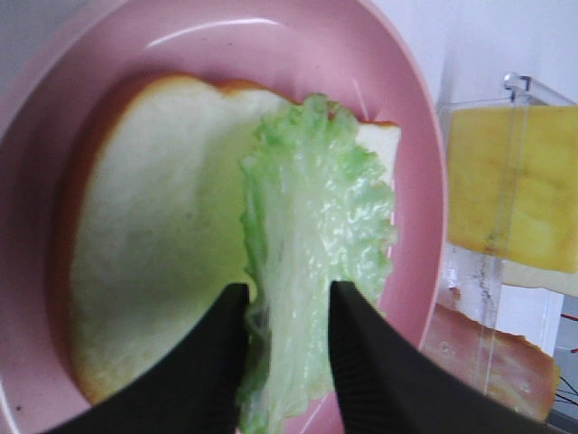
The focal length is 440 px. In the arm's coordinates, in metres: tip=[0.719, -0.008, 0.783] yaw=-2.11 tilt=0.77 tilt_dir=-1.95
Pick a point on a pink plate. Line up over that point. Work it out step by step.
Pink plate: at (338, 49)
Spot straight below the gripper: (287, 314)
Gap right in the image ≈ 0.064 m
Gap up in the image ≈ 0.073 m
Image right, in the arm's axes = (cos(yaw), sin(yaw)) = (cos(-2.11), sin(-2.11)) = (-0.513, -0.858)
Image up, in the arm's axes = (-sin(yaw), cos(yaw)) = (0.858, -0.513)
Move = gap right × image right + gap up × image up = 0.064 × (-0.513, -0.858) + 0.073 × (0.858, -0.513) = (0.030, -0.092) m
New position = tip + move = (0.719, -0.008) + (0.030, -0.092) = (0.749, -0.100) m
Length of the move = √(0.030² + (-0.092)²) = 0.097 m
Lined up already (within 0.02 m)? 0.097 ≥ 0.02, so no
